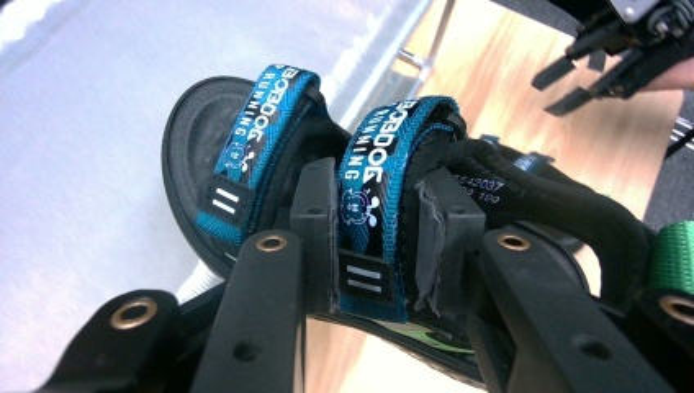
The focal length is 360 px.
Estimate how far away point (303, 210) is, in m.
0.09
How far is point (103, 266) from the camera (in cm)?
20.5
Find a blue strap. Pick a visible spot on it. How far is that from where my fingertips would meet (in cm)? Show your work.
Where the fingertips would meet: at (362, 181), depth: about 10.8 cm
Blue strap: at (269, 118), depth: about 11.8 cm
Forward = object depth - fingertip depth = 11.8 - 10.8 = 1.0 cm
Right of the fingertips: about -3.1 cm
Down from the fingertips: about -2.1 cm
Total distance = sqrt(forward^2 + right^2 + down^2) = sqrt(1.0^2 + (-3.1)^2 + (-2.1)^2) = 3.9 cm
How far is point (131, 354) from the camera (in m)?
0.05
